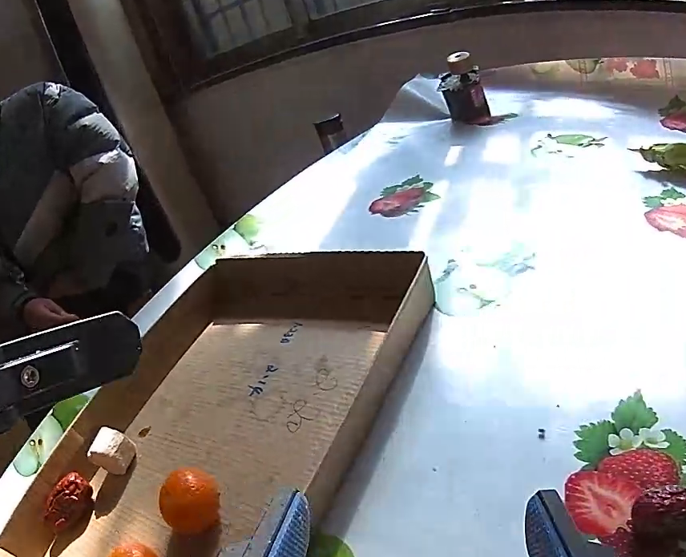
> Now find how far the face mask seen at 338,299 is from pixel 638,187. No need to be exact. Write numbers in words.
No face mask in view.
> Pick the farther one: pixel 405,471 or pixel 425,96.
Pixel 425,96.
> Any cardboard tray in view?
Yes.
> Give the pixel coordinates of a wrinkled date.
665,510
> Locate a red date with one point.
67,498
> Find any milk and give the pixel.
Not found.
